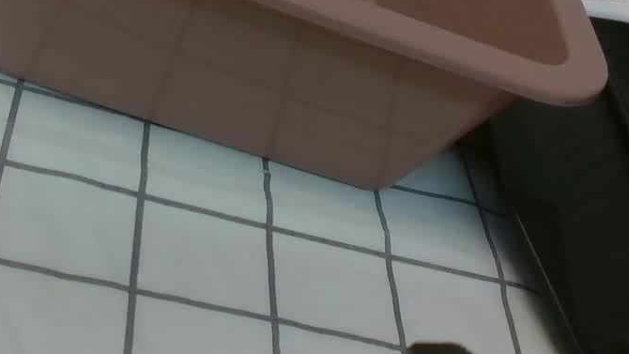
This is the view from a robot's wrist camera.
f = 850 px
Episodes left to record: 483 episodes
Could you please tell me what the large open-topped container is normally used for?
Holding or storing things
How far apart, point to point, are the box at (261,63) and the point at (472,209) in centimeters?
About 12.9 centimetres, straight-line.
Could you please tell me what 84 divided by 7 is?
84 divided by 7 is 12.
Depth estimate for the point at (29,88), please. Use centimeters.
Somewhere near 29.1 centimetres.
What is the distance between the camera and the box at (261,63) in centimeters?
Maybe 27.1 centimetres.
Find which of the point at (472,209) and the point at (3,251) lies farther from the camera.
The point at (472,209) is further.
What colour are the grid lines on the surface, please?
Dark grey
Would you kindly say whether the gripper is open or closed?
I can't tell, as too little of the gripper is clearly visible.
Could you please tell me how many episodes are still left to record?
483 episodes
